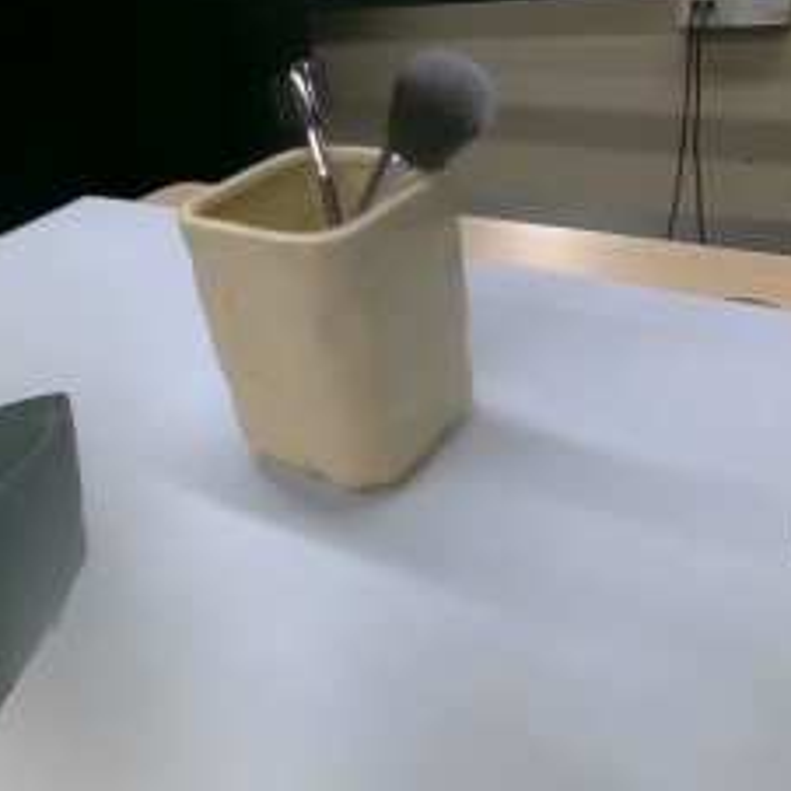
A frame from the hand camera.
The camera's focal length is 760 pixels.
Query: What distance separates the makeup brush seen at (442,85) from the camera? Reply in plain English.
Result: Somewhere near 0.248 metres.
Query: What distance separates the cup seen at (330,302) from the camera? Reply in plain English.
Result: Somewhere near 0.243 metres.
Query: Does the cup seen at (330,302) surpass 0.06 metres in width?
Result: yes
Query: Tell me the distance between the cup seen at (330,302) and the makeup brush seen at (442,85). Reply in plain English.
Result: About 0.080 metres, straight-line.
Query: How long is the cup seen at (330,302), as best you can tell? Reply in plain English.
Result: I'd put the cup seen at (330,302) at 0.138 metres.
